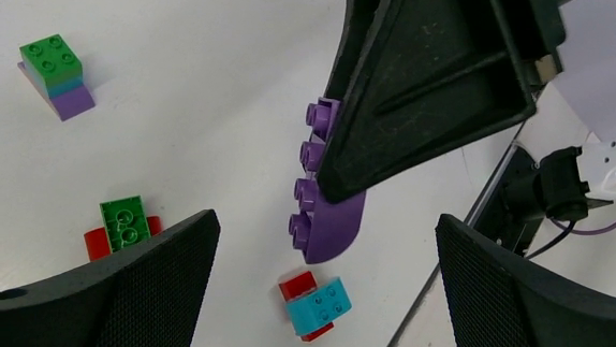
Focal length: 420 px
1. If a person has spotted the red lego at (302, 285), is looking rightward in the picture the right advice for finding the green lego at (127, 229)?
No
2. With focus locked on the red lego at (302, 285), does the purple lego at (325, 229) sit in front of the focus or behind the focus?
In front of the focus
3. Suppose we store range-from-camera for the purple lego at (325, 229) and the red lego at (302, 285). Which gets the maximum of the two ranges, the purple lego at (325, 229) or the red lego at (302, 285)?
The red lego
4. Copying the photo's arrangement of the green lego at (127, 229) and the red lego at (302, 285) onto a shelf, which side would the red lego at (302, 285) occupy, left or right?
Right
